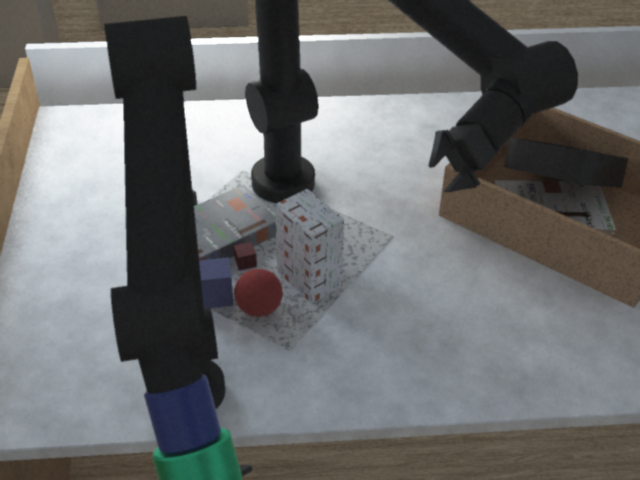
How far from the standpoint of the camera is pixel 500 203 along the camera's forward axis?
1648 millimetres

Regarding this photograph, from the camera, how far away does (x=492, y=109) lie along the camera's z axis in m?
1.28

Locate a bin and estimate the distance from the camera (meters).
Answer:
[566, 163], 1.645 meters

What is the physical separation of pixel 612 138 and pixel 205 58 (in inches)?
35.34

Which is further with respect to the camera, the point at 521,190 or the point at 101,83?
the point at 101,83

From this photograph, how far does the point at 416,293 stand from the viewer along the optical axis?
1.61m

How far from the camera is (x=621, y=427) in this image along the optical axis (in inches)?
89.61

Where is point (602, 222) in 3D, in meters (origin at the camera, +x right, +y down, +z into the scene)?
(0.538, -0.033, 1.735)

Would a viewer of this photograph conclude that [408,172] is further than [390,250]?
Yes

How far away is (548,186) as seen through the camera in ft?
5.95

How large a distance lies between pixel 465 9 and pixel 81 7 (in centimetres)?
281.7

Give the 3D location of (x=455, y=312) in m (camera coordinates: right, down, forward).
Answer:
(0.235, 0.126, 1.578)

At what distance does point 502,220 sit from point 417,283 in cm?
20.0

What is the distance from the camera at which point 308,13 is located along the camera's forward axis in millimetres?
3789

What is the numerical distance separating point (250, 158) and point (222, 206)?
20.4 cm

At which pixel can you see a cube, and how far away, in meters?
[245,256], 1.624 meters

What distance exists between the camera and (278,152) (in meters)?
1.73

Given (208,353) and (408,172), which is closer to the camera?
(208,353)

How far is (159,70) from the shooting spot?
90.8cm
